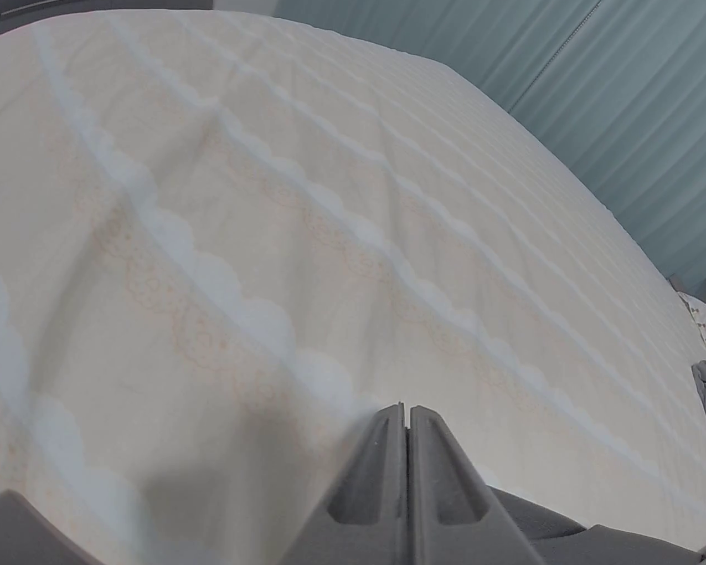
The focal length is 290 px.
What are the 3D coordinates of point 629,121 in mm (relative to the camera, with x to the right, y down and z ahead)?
(1211, -730, 792)

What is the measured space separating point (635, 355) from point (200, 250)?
0.42 metres

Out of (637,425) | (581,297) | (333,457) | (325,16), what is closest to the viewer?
(333,457)

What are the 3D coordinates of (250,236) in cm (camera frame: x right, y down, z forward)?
(-4.6, -2.0, 12.7)

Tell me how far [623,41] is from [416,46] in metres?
1.00

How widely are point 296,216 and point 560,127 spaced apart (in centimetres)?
148.0

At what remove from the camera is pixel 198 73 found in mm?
184

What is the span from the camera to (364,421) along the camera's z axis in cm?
10.3

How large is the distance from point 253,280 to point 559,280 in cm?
27.0

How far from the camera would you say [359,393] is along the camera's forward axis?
108 millimetres

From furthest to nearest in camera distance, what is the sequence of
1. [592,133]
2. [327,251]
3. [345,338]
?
[592,133]
[327,251]
[345,338]

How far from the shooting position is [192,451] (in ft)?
0.25

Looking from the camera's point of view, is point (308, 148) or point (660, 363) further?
point (660, 363)

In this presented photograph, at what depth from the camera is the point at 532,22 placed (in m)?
0.82

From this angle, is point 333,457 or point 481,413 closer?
point 333,457

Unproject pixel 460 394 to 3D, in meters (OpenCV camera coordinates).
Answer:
(0.049, 0.054, 0.125)

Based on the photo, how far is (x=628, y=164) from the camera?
89.3 cm

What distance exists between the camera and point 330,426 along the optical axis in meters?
0.10

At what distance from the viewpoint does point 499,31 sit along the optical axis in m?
0.92

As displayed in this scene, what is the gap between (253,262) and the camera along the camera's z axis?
0.12 meters

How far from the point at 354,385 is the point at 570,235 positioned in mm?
404

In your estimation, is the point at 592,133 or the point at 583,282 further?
the point at 592,133

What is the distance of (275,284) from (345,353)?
0.131ft
